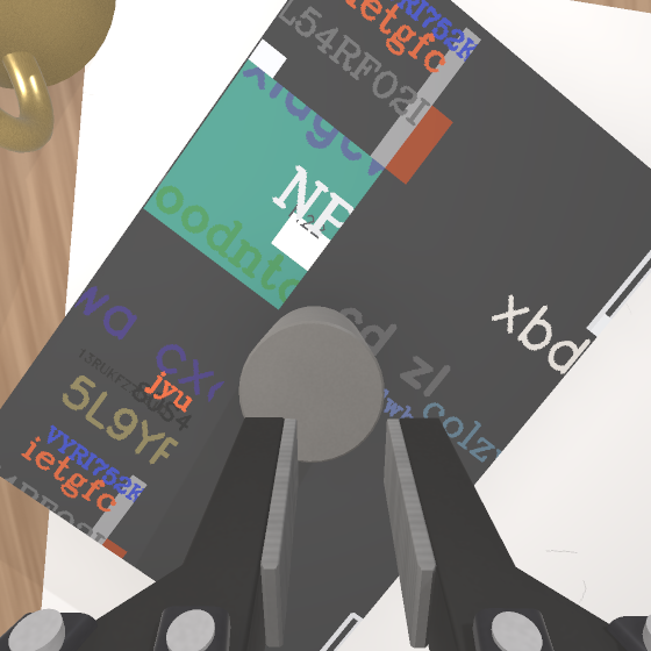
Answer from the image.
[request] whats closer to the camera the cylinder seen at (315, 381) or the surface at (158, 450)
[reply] Closer: the cylinder seen at (315, 381)
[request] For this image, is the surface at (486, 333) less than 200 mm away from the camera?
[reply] Yep.
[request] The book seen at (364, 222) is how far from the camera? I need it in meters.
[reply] Looks like 0.164 m.
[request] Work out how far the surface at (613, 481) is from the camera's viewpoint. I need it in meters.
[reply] Looks like 0.199 m.
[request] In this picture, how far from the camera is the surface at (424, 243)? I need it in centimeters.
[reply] Close to 16.5 cm.
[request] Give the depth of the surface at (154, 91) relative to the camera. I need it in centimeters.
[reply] About 17.9 cm.
